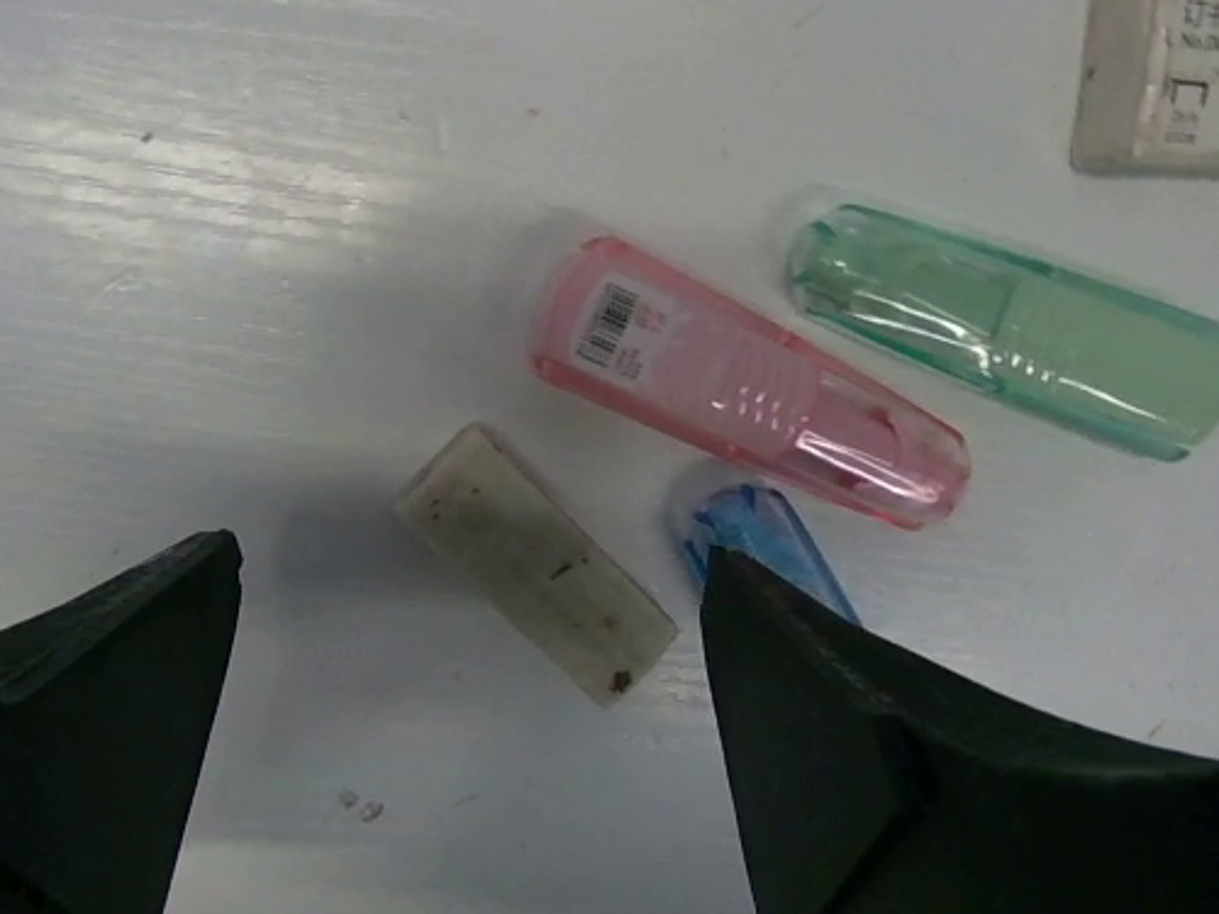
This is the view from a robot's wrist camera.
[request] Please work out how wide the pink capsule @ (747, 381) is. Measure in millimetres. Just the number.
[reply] 24
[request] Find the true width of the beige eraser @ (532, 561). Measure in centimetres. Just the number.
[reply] 2.0
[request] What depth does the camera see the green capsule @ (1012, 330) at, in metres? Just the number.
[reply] 0.166
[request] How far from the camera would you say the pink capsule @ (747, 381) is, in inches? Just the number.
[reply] 6.4
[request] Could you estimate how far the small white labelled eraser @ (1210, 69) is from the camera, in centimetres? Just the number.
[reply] 15.7
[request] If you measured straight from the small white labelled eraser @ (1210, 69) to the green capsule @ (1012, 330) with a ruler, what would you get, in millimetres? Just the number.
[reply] 52
